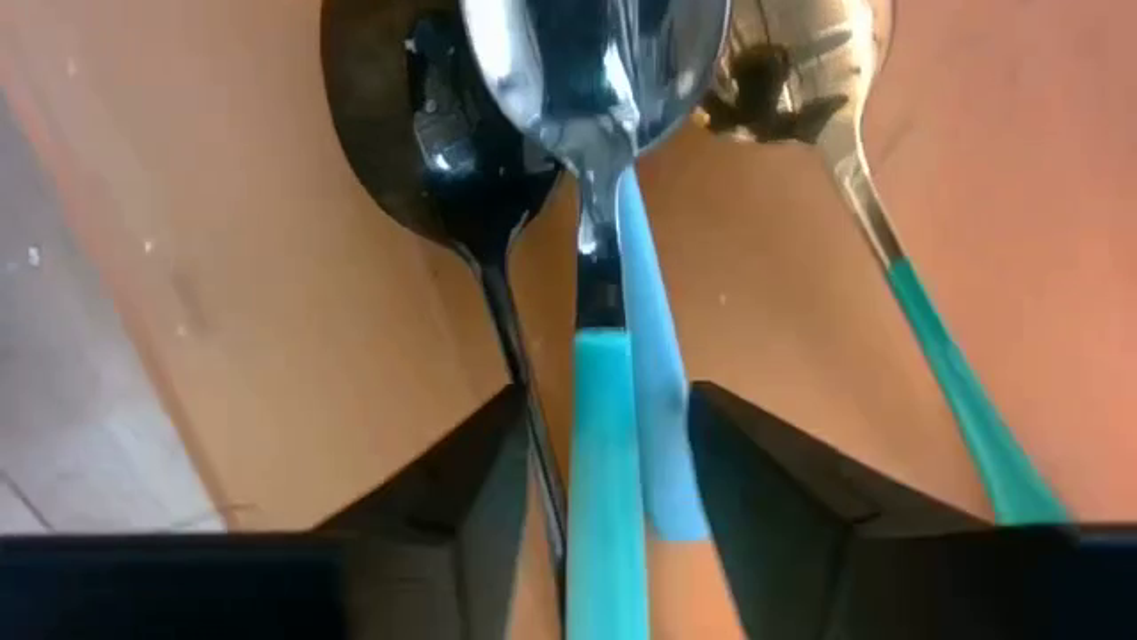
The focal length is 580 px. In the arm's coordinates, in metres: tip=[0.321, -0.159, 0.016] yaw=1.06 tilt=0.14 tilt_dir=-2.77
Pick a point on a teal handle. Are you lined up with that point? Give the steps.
Teal handle: pixel (606, 589)
Where the gripper would land: (622, 414)
Offset right in the image ≈ -0.002 m
Offset up in the image ≈ -0.022 m
Image right, in the arm's axes = (cos(yaw), sin(yaw)) = (cos(1.06), sin(1.06)) = (0.489, 0.872)
Image up, in the arm's axes = (-sin(yaw), cos(yaw)) = (-0.872, 0.489)
Move = offset right × image right + offset up × image up = -0.002 × (0.489, 0.872) + (-0.022) × (-0.872, 0.489) = (0.018, -0.013) m
Goal = tip + move = (0.321, -0.159) + (0.018, -0.013) = (0.339, -0.172) m
Length of the move = √(0.018² + (-0.013)²) = 0.022 m
Lined up (within 0.02 m)? 0.022 ≥ 0.02, so no
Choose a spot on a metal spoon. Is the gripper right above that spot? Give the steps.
Metal spoon: pixel (807, 45)
Where the gripper would land: (622, 414)
Offset right in the image ≈ 0.030 m
Offset up in the image ≈ 0.065 m
Image right, in the arm's axes = (cos(yaw), sin(yaw)) = (cos(1.06), sin(1.06)) = (0.489, 0.872)
Image up, in the arm's axes = (-sin(yaw), cos(yaw)) = (-0.872, 0.489)
Move = offset right × image right + offset up × image up = 0.030 × (0.489, 0.872) + 0.065 × (-0.872, 0.489) = (-0.042, 0.058) m
Goal = tip + move = (0.321, -0.159) + (-0.042, 0.058) = (0.279, -0.101) m
Length of the move = √((-0.042)² + 0.058²) = 0.072 m
Lined up (within 0.02 m)? 0.072 ≥ 0.02, so no
